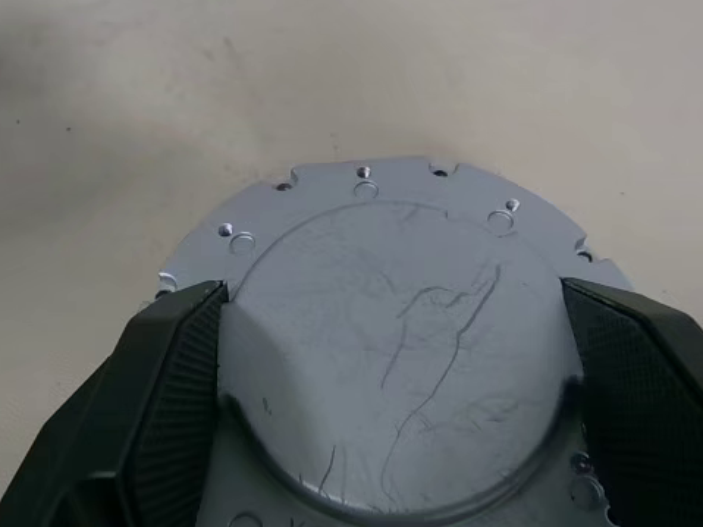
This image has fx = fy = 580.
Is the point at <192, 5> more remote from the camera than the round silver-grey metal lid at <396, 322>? Yes.
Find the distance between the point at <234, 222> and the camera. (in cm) 10.6 cm.
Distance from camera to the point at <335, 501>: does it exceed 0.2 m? No.
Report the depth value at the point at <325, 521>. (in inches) 3.2 in.
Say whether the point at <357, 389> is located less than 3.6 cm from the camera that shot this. No.
